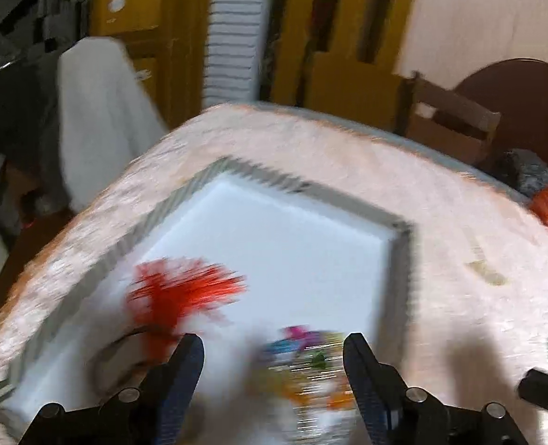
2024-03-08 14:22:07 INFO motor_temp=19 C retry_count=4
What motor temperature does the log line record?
The log line records a motor temperature of 19 C.
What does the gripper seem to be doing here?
It seems to be reaching over a container to handle the small items inside it.
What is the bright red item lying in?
A white tray with a grey rim
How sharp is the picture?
Quite blurry overall
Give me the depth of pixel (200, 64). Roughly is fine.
98 cm.
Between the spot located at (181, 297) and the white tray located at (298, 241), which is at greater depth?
The white tray.
